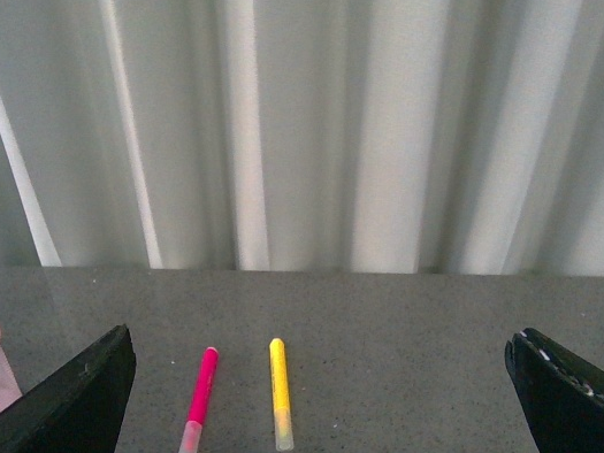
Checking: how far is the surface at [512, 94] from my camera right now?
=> 0.533 m
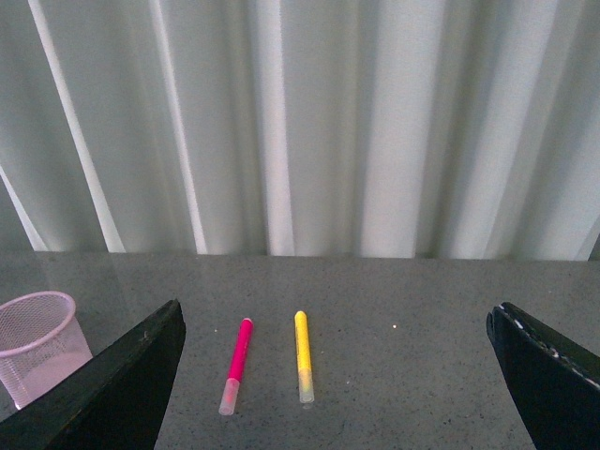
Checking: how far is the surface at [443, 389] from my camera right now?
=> 0.408 m
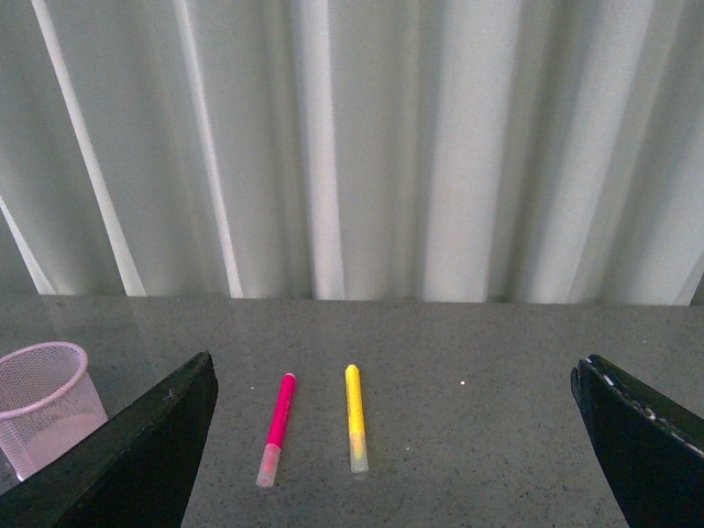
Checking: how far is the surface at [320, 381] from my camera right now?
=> 0.504 m
